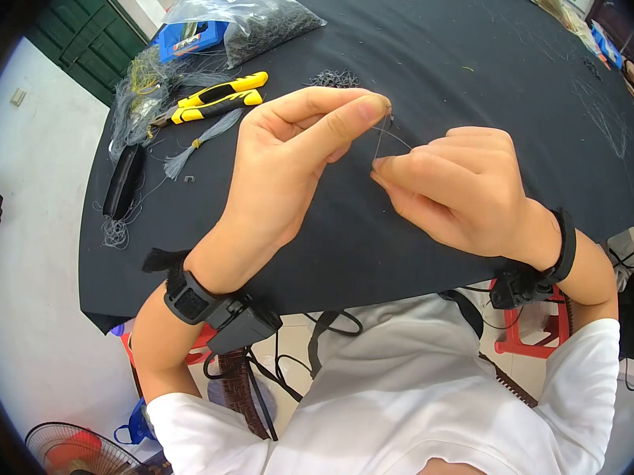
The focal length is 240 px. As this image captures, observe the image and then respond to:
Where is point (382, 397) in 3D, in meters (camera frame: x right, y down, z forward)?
(0.061, 0.157, 0.192)

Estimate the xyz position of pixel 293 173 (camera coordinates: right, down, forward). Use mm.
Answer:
(-11, -30, 112)

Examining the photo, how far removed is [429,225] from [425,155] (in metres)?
0.052

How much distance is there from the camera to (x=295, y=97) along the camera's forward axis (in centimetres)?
11.9

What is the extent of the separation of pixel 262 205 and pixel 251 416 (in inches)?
11.18

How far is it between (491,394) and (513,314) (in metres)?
0.779

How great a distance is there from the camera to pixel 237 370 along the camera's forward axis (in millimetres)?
274

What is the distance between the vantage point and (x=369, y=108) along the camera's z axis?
0.344 ft

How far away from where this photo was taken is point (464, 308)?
1.089ft

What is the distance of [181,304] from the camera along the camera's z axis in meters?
0.146

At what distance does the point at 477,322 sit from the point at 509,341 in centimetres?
66.3

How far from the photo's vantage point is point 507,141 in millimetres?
93

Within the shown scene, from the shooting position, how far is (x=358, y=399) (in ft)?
0.656

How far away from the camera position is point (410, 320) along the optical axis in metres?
0.308

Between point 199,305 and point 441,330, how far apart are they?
0.310 m

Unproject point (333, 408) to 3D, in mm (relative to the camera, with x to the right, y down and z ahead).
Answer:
(14, 172, 198)

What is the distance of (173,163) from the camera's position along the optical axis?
0.835 feet
